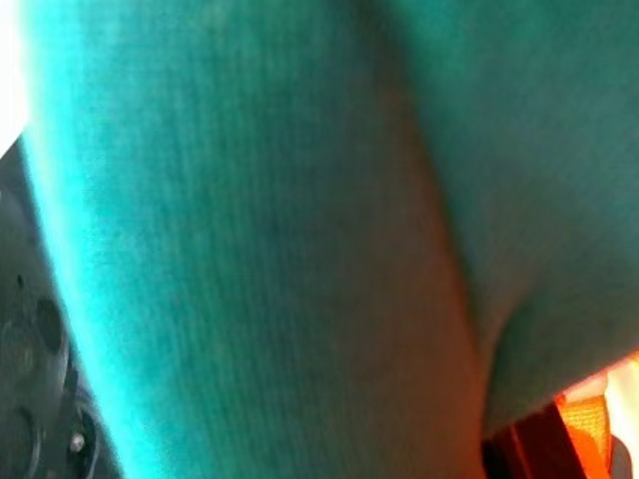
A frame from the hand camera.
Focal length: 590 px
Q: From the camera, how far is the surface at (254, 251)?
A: 5.0 cm
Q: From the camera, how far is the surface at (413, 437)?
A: 5.7 cm
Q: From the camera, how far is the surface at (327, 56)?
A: 4.7 cm
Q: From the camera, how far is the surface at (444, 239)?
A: 5.6 cm
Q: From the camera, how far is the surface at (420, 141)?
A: 5.3 cm
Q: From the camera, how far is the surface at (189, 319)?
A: 5.0 cm
